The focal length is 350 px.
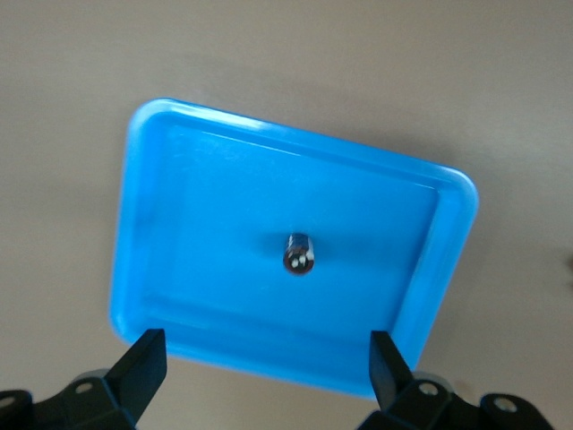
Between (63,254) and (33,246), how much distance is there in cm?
3.3

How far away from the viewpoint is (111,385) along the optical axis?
113mm

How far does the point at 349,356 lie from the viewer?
0.40 metres

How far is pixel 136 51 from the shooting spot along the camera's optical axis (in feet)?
1.05

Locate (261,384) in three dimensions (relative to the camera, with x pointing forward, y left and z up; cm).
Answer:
(41.7, 3.3, -20.0)

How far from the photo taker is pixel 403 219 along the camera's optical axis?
35.9 centimetres

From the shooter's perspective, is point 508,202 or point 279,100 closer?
point 279,100

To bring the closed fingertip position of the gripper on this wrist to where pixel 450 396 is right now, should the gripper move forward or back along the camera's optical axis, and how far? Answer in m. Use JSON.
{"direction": "back", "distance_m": 0.063}

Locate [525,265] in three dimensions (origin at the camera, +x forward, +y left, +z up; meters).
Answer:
(0.370, -0.255, -0.050)

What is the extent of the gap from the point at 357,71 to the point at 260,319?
278 mm

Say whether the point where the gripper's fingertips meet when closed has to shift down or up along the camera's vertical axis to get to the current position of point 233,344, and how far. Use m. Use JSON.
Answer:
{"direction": "down", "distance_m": 0.078}

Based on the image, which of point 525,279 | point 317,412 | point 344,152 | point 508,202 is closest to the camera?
point 344,152

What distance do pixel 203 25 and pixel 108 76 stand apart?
103 millimetres

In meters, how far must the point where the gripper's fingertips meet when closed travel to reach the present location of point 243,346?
0.24

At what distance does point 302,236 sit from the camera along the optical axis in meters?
0.36

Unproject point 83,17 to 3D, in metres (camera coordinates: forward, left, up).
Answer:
(0.313, 0.187, 0.183)

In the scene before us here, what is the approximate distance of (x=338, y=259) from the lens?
372 mm

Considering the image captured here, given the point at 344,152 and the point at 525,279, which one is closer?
the point at 344,152

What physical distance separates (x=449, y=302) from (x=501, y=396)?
31.3cm

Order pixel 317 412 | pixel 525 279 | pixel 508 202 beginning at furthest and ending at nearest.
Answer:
1. pixel 317 412
2. pixel 525 279
3. pixel 508 202

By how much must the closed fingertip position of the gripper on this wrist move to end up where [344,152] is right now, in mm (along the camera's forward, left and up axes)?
(148, -60, 122)

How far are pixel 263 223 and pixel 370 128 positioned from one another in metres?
0.14

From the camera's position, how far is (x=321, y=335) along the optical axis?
0.40 meters

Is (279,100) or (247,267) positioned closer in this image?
(279,100)

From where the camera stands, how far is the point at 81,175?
35.2cm

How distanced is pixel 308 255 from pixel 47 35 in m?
0.32

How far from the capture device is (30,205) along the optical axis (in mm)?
362
